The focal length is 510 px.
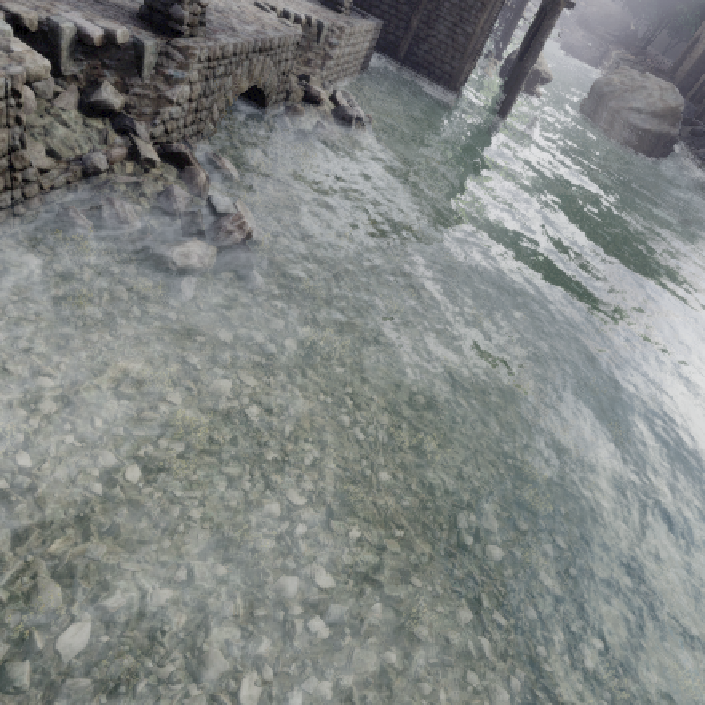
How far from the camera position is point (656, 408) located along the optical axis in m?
10.5

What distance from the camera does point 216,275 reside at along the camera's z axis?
732 centimetres

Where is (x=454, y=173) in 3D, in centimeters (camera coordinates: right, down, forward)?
(308, -534, 1609)

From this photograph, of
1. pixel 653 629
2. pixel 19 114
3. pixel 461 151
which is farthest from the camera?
pixel 461 151

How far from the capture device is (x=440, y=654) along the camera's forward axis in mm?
4754

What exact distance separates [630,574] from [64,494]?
271 inches

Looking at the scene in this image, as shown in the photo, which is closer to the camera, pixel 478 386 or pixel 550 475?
pixel 550 475

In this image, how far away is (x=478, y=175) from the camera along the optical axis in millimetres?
16905

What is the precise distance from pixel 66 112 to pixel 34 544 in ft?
19.3

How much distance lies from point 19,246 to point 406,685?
6.25 metres

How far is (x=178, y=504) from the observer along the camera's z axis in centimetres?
467

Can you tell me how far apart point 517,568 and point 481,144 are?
58.4 ft

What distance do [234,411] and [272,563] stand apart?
1.78 metres

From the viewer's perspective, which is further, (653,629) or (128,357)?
(653,629)

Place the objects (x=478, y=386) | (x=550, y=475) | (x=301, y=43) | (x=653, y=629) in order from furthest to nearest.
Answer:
(x=301, y=43) > (x=478, y=386) > (x=550, y=475) > (x=653, y=629)

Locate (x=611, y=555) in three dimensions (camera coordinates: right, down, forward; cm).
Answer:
(352, 279, 684)

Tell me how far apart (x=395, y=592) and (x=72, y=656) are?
2.93 m

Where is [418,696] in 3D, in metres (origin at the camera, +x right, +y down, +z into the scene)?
(0.59, 3.11, 4.39)

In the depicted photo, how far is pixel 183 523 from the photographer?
4.56 metres

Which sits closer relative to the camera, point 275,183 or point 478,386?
point 478,386

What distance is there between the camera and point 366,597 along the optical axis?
4870 millimetres

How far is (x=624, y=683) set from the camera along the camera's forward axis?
5368 millimetres

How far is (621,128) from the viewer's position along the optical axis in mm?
35164
